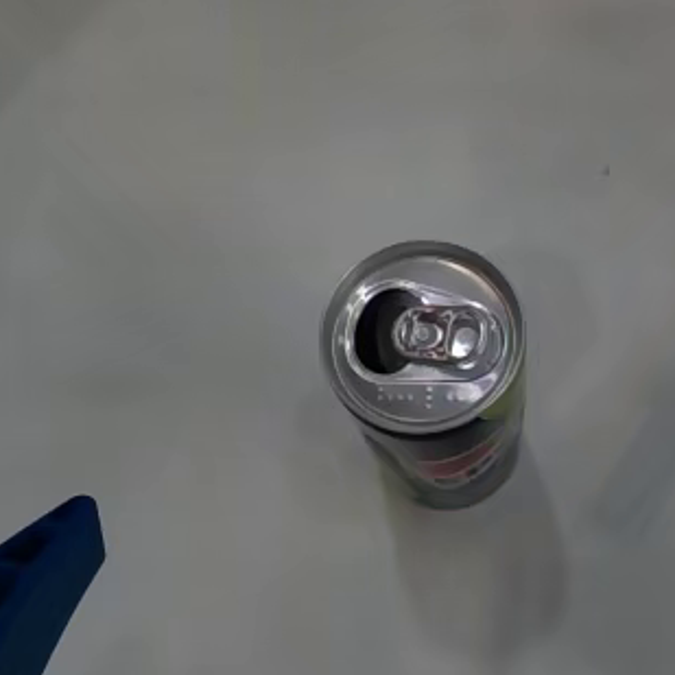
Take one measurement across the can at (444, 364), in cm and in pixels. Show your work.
Actual size ≈ 4.9 cm
Edges: (361, 425), (521, 309)
Size in the image = √((521 − 361)² + (425 − 309)²) = 198 px
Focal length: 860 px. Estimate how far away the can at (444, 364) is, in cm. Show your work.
Distance from the camera = focal length × actual size ÷ size in the image = 860 × 4.9 ÷ 198 = 21.3 cm
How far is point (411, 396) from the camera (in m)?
0.210
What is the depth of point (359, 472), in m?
0.308
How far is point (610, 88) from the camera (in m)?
0.371
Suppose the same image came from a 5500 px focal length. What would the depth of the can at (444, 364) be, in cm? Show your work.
Distance from the camera = focal length × actual size ÷ size in the image = 5500 × 4.9 ÷ 198 = 136.1 cm
